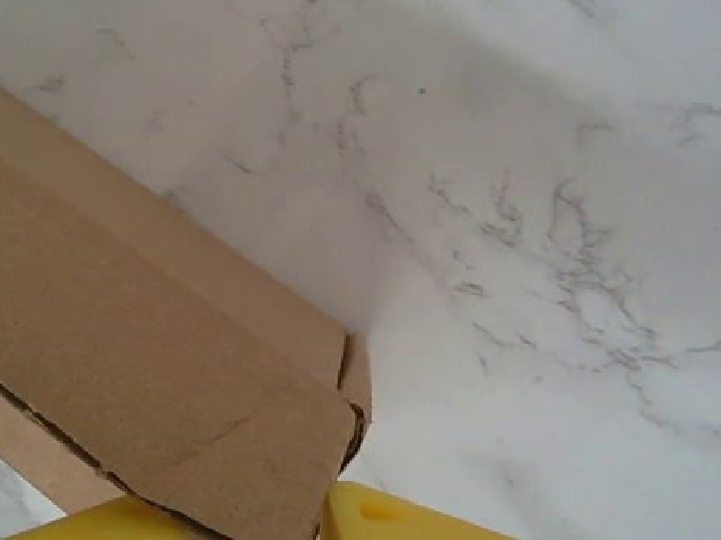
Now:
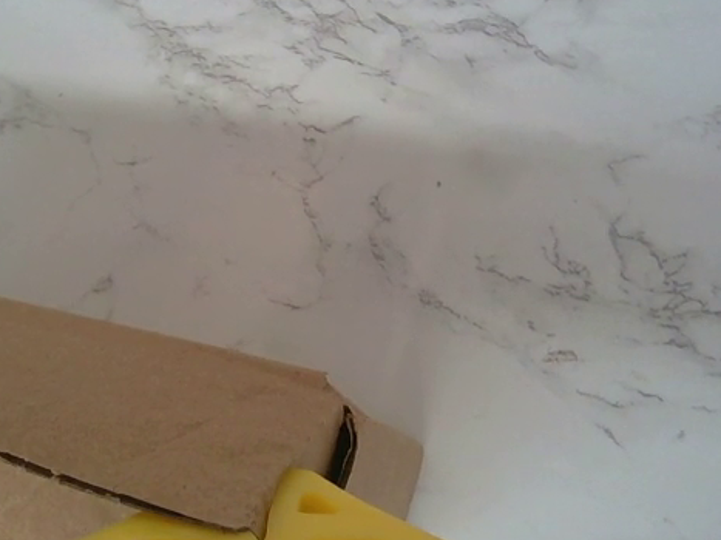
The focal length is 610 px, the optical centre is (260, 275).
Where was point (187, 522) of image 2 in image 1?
on the gripper
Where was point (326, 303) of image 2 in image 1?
[277, 175]
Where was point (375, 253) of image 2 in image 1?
[339, 141]
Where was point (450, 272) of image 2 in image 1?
[402, 182]
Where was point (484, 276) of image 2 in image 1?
[431, 196]
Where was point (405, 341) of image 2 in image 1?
[340, 234]
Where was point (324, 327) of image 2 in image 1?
[269, 199]
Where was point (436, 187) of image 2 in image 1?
[418, 94]
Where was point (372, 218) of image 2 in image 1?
[347, 104]
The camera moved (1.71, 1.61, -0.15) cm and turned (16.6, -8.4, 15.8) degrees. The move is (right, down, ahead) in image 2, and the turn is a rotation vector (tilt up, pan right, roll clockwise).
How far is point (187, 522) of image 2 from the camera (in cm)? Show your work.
Same point in image 1: it moves with the camera, so can't triangulate
Estimated depth ≈ 7.4 cm
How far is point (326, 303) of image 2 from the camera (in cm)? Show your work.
Same point in image 1: (277, 175)
Lens distortion: small
Corrected for the turn = (277, 175) rotated by (-16.6, 8.4, -15.8) degrees = (363, 338)
Shift in x = 363 - 326 = 37 px
Pixels from centre = 363 - 260 = 103 px
Depth = (focal length × move right - pixels from centre × move ahead) / shift = (610 × 1.71 - 103 × (-0.15)) / 37 = (1043.1 - (-15.45)) / 37 = 1058.55 / 37 = 28.6 cm
